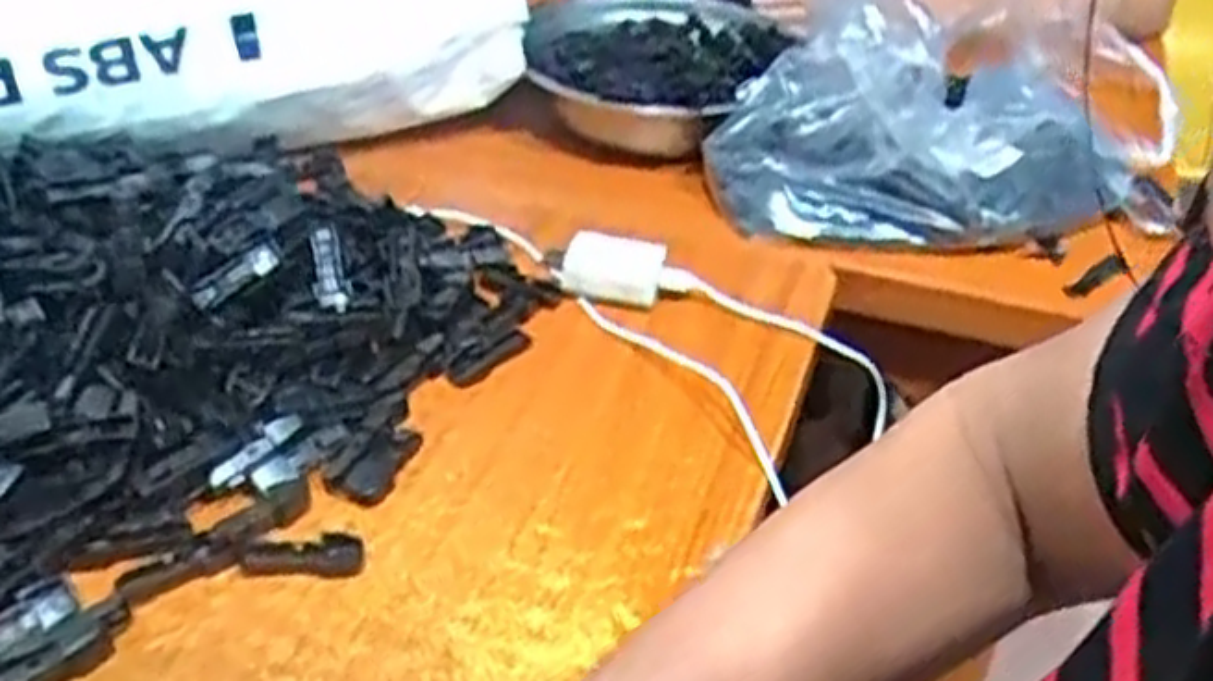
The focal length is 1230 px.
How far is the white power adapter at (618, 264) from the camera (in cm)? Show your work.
Opposite edges: (562, 259), (660, 277)
Actual size ≈ 5.7 cm
Size in the image = √((660 − 562)² + (277 − 259)²) = 100 px
Distance from the camera = focal length × actual size / size in the image = 1230 × 5.7 / 100 = 70.1 cm
